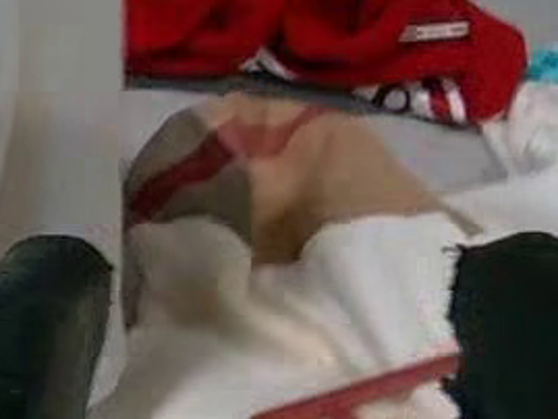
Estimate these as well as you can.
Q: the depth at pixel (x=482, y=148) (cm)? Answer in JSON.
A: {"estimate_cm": 46.0}
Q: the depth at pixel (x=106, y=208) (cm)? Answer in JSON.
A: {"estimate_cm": 21.5}
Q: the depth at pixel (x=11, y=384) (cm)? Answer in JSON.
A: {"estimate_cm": 6.7}
